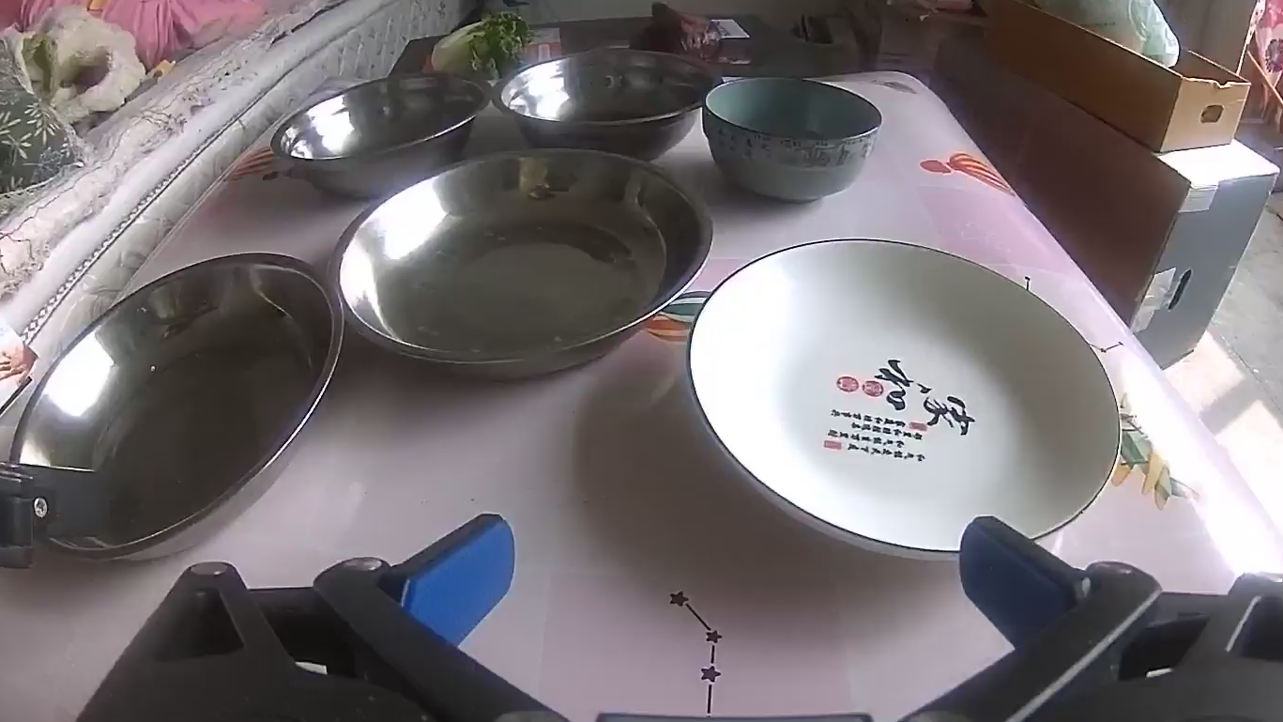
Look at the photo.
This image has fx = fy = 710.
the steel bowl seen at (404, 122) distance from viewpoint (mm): 477
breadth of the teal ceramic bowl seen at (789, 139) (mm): 104
